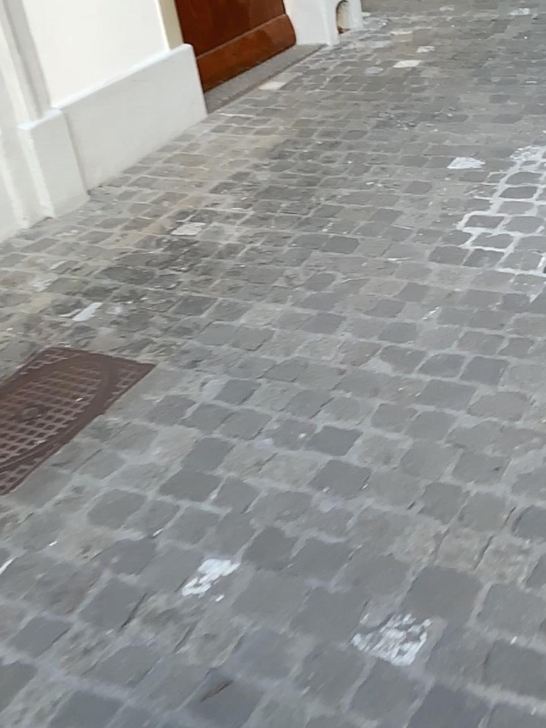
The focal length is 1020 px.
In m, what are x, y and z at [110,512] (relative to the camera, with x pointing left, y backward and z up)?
(0.32, -2.08, -0.29)

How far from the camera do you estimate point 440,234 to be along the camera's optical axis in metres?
2.88

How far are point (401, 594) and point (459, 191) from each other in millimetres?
1684

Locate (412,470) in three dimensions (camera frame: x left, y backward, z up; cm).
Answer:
(-27, -203, -21)

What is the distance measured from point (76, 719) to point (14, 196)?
2.16 meters

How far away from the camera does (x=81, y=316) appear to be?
283 centimetres

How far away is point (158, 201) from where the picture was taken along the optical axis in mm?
3471

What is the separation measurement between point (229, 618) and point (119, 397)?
2.68 ft

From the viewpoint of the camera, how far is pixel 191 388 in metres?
2.42

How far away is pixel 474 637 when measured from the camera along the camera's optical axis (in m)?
1.65

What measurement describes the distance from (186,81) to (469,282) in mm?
1920

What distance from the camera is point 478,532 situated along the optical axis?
1.85 m

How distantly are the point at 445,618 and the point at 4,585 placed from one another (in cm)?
82

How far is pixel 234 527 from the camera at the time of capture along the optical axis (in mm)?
1979

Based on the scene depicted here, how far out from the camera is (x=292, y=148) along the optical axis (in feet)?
12.1

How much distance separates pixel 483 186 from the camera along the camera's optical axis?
3121 millimetres

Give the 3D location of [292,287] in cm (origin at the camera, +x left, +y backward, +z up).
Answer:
(-5, -276, 21)
